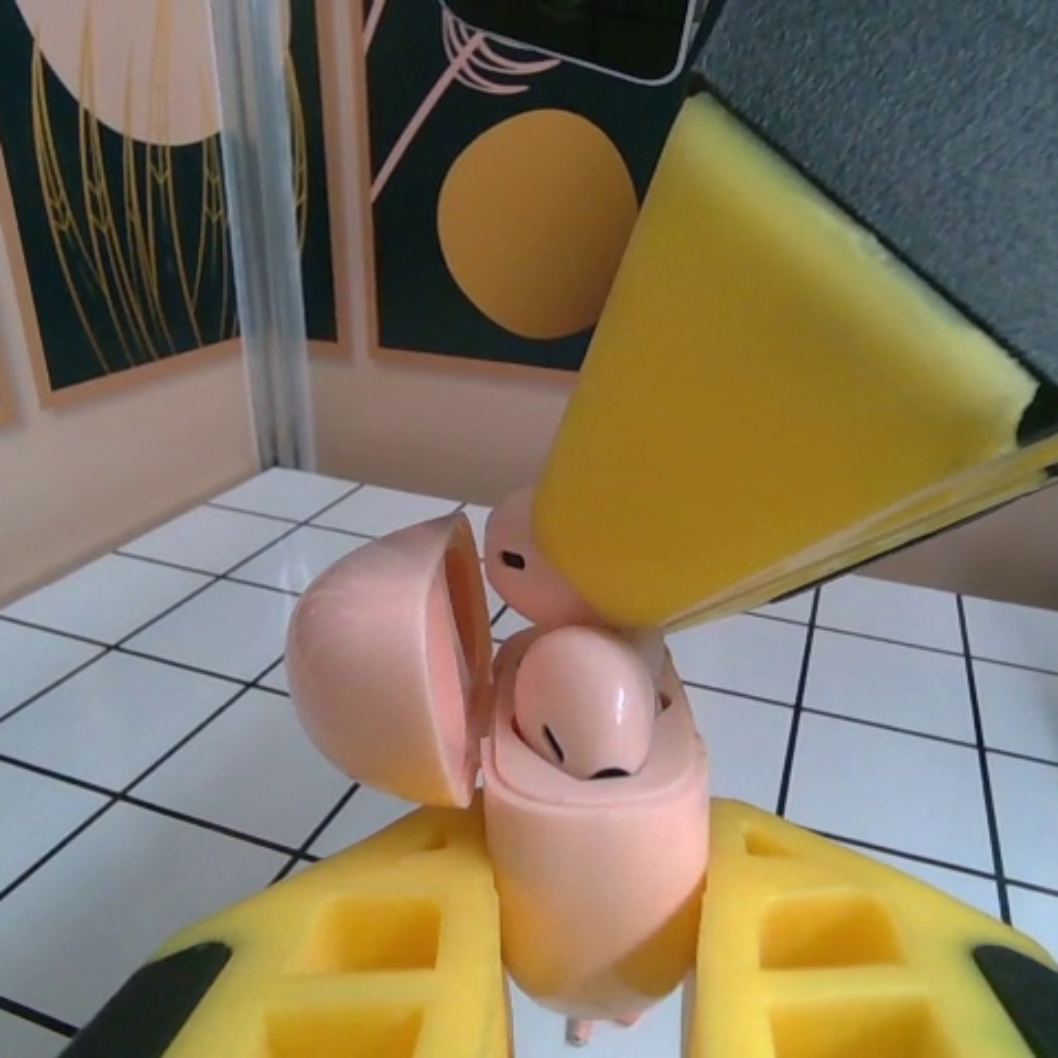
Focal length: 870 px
Question: For someone standing across from the camera and looking straight back at it, is the earbud at (585, 693) to the right or left of the lid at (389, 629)?
Answer: Left.

Question: Tap the lid on its left side, camera view. Does the lid end up farther or closer, relative to the earbud at (585, 693)?
Answer: Closer.

